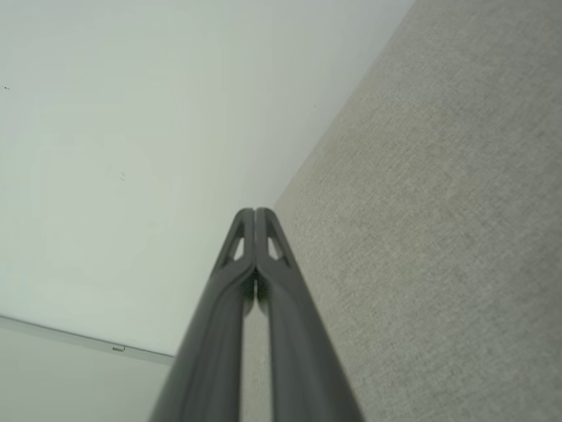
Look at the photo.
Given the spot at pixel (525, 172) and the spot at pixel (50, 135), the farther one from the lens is the spot at pixel (50, 135).
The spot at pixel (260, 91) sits fifty centimetres from the camera.
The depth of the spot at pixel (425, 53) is twenty-nine centimetres.
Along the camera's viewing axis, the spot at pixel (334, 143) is forty centimetres out.
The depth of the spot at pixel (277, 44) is forty-six centimetres.
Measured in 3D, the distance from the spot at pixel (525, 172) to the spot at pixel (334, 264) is fifteen centimetres.
